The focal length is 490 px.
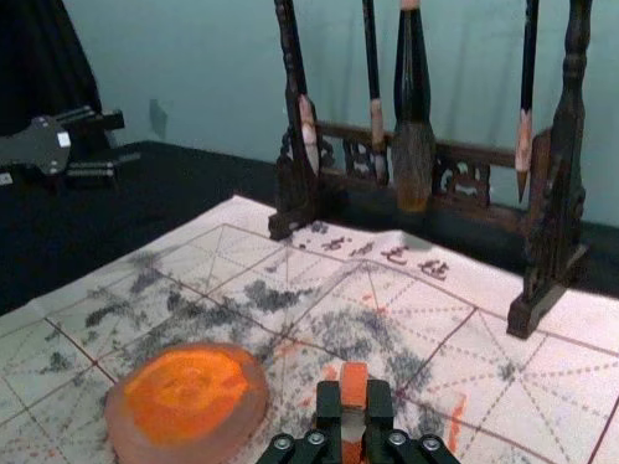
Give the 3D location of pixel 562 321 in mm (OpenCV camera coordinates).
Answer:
(167, 59, 312)

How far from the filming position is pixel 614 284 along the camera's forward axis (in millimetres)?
337

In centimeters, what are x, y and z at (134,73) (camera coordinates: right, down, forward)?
(-30.5, -27.6, 86.6)

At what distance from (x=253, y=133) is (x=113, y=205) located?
0.215m

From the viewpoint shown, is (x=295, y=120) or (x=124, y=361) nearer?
(x=124, y=361)

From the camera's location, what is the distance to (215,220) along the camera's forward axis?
0.550m

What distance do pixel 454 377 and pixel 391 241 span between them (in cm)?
15.9

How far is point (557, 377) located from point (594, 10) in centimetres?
27.4

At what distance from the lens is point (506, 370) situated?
0.284 metres

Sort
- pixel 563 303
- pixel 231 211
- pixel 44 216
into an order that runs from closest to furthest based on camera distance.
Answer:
pixel 563 303 → pixel 231 211 → pixel 44 216

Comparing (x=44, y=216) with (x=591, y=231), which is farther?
(x=44, y=216)

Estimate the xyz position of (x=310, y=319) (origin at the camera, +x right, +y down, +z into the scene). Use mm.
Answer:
(1, 64, 355)

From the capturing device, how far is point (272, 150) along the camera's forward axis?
27.44 inches

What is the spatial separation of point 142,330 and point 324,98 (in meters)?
0.344

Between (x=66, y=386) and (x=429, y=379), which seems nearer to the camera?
(x=429, y=379)

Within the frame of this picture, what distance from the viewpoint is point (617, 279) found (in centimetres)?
34.2

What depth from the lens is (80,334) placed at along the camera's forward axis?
15.45 inches

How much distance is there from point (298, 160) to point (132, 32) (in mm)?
516

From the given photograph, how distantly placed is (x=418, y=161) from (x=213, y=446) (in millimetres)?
224

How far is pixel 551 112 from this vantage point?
403 millimetres

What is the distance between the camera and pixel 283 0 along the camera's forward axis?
0.402m

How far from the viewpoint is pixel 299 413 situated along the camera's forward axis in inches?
11.04

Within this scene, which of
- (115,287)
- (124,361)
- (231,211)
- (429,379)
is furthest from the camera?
(231,211)
